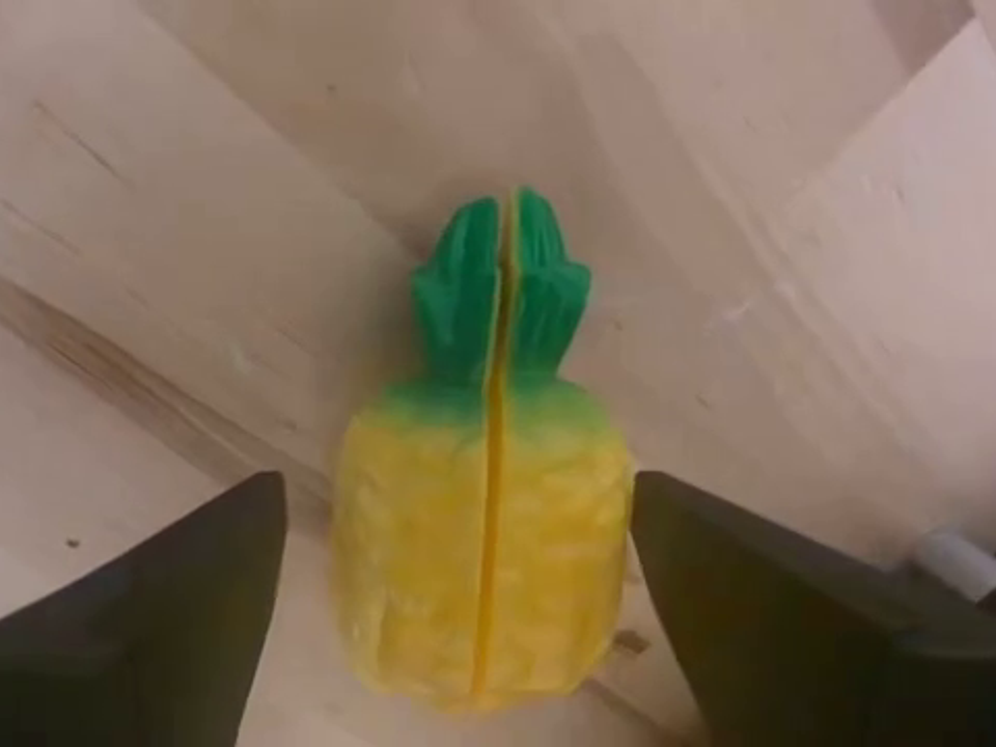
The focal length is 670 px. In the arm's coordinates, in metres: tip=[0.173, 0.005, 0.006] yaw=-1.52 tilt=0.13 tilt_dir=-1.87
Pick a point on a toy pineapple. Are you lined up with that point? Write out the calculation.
Toy pineapple: pixel (484, 519)
Going straight down, the gripper lands at: (470, 491)
Offset right in the image: about 0.000 m
Offset up in the image: about 0.004 m
Image right, in the arm's axes = (cos(yaw), sin(yaw)) = (cos(-1.52), sin(-1.52)) = (0.051, -0.999)
Image up, in the arm's axes = (-sin(yaw), cos(yaw)) = (0.999, 0.051)
Move = offset right * image right + offset up * image up = 0.000 * (0.051, -0.999) + 0.004 * (0.999, 0.051) = (0.004, 0.000) m
Goal = tip + move = (0.173, 0.005) + (0.004, 0.000) = (0.177, 0.005) m
Length of the move = sqrt(0.004^2 + 0.000^2) = 0.004 m
Lined up (within 0.02 m)? 0.004 < 0.02, so yes
